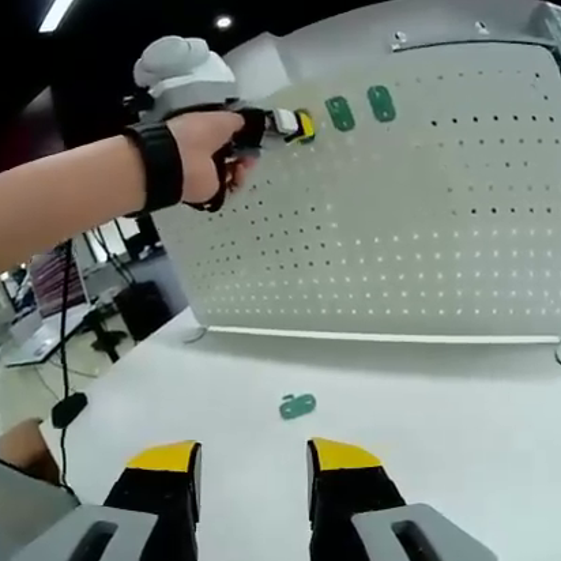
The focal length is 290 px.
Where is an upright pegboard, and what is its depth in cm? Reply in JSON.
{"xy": [426, 203], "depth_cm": 27.0}
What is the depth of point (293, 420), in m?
0.324
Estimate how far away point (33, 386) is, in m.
2.651
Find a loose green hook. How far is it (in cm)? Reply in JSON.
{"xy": [296, 406], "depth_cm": 32.4}
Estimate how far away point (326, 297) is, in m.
0.421
